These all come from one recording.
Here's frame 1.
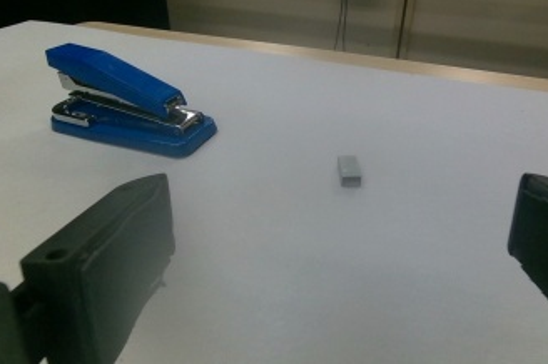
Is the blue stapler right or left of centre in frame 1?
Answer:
left
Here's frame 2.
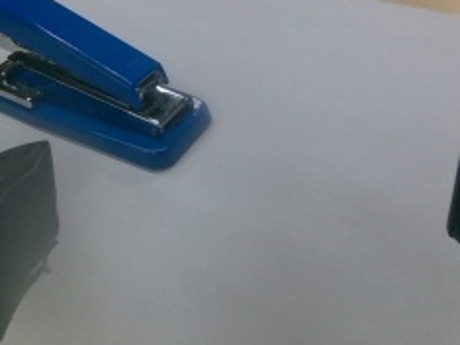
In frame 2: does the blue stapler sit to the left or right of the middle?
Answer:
left
